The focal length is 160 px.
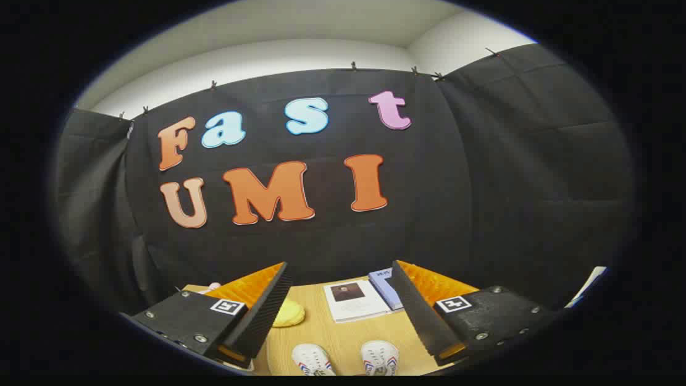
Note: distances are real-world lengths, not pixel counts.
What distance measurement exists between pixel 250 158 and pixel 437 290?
0.726 meters

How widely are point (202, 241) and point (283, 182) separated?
0.473m

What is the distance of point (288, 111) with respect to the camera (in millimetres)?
655

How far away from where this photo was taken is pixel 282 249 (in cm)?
62.4

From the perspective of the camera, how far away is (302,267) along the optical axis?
2.098 ft

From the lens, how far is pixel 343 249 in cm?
68.0

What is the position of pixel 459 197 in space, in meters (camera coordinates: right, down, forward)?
(0.675, 0.029, 0.817)

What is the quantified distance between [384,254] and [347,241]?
0.656 ft

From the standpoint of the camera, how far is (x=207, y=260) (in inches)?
21.18

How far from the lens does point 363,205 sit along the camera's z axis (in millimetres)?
709

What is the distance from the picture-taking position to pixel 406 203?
762mm

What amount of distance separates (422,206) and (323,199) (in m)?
0.500

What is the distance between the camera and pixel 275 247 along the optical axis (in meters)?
0.618

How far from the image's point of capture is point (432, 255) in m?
0.773

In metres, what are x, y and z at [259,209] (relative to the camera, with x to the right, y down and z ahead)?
(-0.342, 0.071, 0.619)

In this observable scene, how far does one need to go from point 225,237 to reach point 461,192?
1.239 meters

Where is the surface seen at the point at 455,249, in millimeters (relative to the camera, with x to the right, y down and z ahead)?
(659, 326, 796)

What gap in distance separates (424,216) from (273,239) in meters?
0.720
